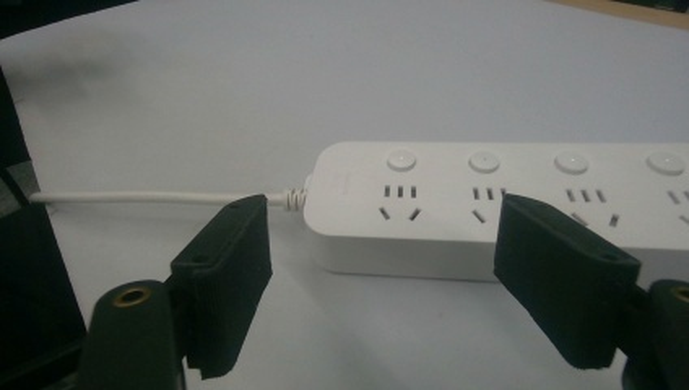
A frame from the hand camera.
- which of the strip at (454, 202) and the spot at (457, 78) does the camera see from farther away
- the spot at (457, 78)
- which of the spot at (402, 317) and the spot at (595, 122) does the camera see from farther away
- the spot at (595, 122)
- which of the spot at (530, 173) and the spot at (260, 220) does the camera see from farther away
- the spot at (530, 173)
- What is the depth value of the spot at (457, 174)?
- 6.9 inches
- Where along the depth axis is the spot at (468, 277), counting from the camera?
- 6.5 inches
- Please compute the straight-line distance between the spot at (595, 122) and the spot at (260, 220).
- 10.0 inches
